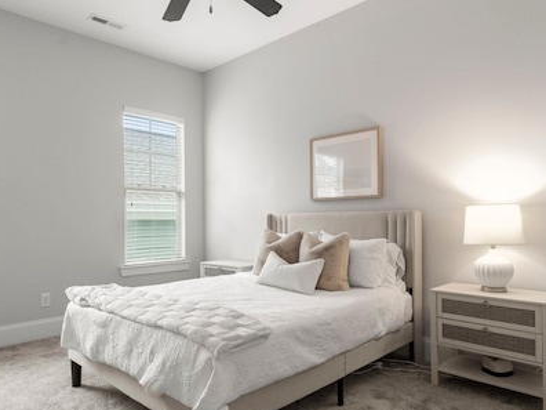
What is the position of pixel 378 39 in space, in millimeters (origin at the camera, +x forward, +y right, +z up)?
(3647, 936, 1454)

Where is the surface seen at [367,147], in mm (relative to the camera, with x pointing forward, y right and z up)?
(3666, 858, 515)

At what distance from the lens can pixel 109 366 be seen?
2.28 meters

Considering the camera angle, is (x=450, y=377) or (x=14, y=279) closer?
(x=450, y=377)

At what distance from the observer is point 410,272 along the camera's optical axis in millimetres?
3236

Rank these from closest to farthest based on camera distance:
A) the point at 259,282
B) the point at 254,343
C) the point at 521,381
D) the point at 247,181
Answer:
1. the point at 254,343
2. the point at 521,381
3. the point at 259,282
4. the point at 247,181

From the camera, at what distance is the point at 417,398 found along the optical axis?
249 cm

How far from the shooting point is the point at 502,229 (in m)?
2.57

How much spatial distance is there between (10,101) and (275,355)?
353cm

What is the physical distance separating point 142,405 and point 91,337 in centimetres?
51

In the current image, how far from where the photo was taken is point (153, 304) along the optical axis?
88.5 inches

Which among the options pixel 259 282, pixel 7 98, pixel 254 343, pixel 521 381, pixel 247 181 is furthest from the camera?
pixel 247 181

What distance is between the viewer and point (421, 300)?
3223 millimetres

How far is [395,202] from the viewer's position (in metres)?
3.50

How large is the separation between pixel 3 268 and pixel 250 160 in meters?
2.74

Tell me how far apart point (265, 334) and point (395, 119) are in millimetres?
2394

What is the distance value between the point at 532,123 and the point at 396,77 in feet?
3.80

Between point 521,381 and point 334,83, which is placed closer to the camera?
point 521,381

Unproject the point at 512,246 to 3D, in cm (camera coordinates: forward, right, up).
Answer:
(288, 173, -31)

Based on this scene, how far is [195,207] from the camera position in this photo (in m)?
5.29

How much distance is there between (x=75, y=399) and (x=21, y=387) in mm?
520

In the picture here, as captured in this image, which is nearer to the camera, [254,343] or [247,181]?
[254,343]

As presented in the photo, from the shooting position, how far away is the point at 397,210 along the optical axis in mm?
3440
